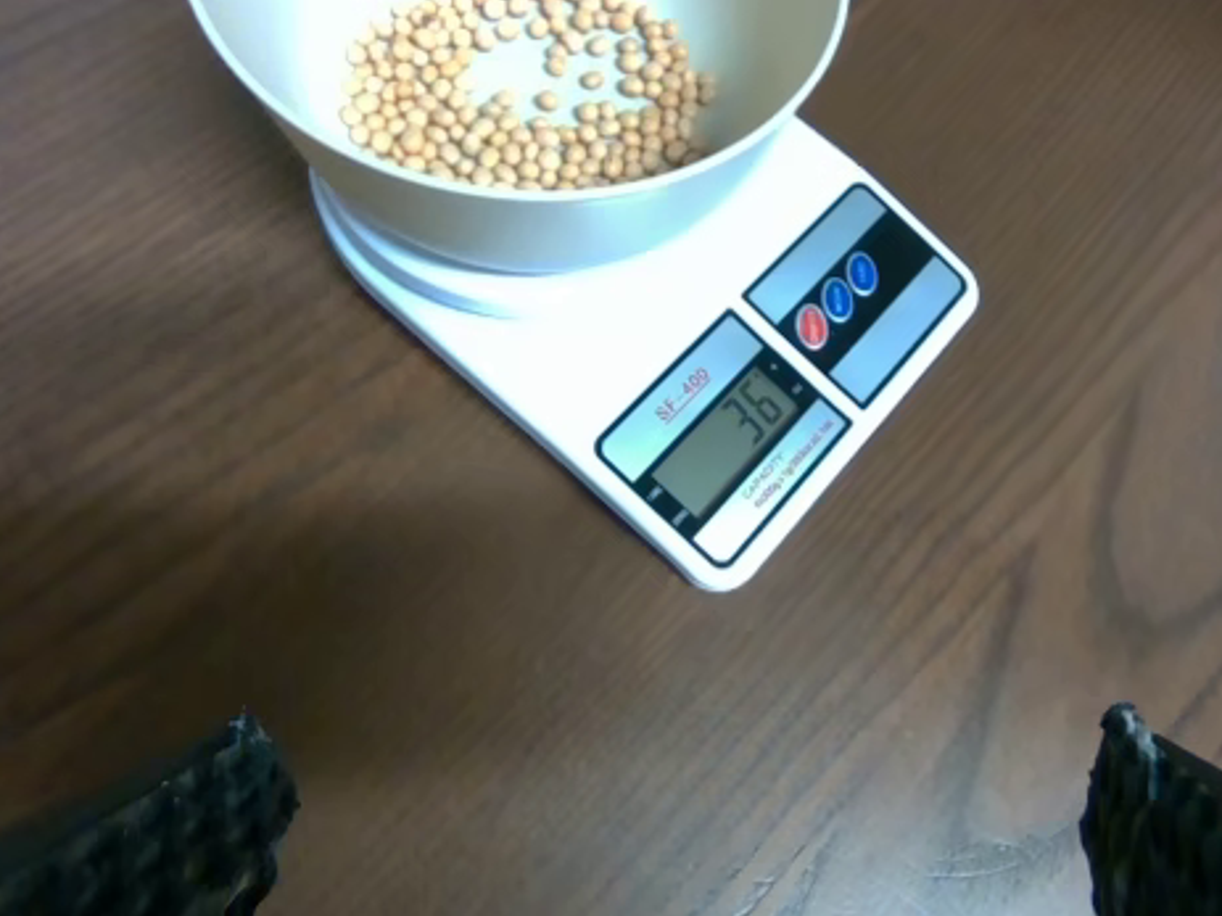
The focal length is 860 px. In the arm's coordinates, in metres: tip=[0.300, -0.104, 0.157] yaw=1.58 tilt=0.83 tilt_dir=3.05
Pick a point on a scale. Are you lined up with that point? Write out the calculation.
Scale: pixel (703, 365)
Spot straight below the gripper: (623, 794)
Gap right in the image ≈ 0.018 m
Gap up in the image ≈ 0.129 m
Image right, in the arm's axes = (cos(yaw), sin(yaw)) = (cos(1.58), sin(1.58)) = (-0.009, 1.000)
Image up, in the arm's axes = (-sin(yaw), cos(yaw)) = (-1.000, -0.009)
Move = gap right × image right + gap up × image up = 0.018 × (-0.009, 1.000) + 0.129 × (-1.000, -0.009) = (-0.129, 0.017) m
New position = tip + move = (0.300, -0.104) + (-0.129, 0.017) = (0.171, -0.087) m
Length of the move = √((-0.129)² + 0.017²) = 0.130 m
Lined up (within 0.02 m)? 0.130 ≥ 0.02, so no
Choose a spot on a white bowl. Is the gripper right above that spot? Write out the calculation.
White bowl: pixel (761, 40)
Spot straight below the gripper: (623, 794)
Gap right in the image ≈ 0.028 m
Gap up in the image ≈ 0.212 m
Image right, in the arm's axes = (cos(yaw), sin(yaw)) = (cos(1.58), sin(1.58)) = (-0.009, 1.000)
Image up, in the arm's axes = (-sin(yaw), cos(yaw)) = (-1.000, -0.009)
Move = gap right × image right + gap up × image up = 0.028 × (-0.009, 1.000) + 0.212 × (-1.000, -0.009) = (-0.212, 0.026) m
New position = tip + move = (0.300, -0.104) + (-0.212, 0.026) = (0.088, -0.078) m
Length of the move = √((-0.212)² + 0.026²) = 0.214 m
Lined up (within 0.02 m)? 0.214 ≥ 0.02, so no
